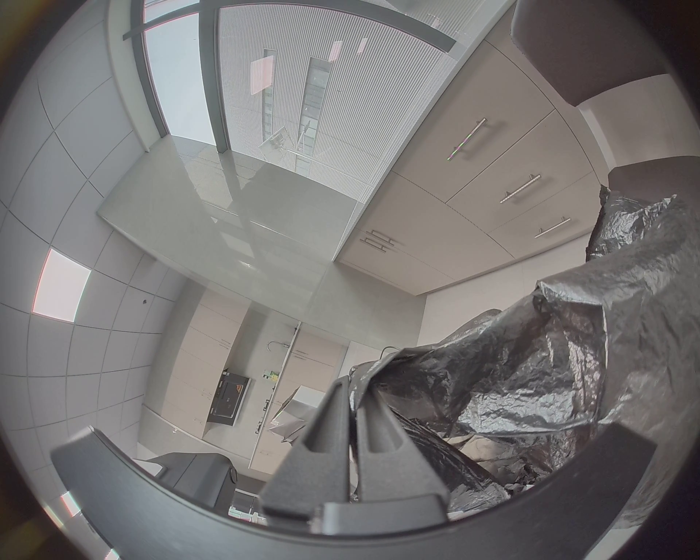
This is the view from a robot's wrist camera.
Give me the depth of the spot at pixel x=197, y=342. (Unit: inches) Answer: 80.8 inches
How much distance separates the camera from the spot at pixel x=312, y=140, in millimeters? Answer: 1040 millimeters
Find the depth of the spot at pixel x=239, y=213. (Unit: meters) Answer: 1.150 meters
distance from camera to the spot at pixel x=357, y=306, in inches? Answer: 48.5 inches
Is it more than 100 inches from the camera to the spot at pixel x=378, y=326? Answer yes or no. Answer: no
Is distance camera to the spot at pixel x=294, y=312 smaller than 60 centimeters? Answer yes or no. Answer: no
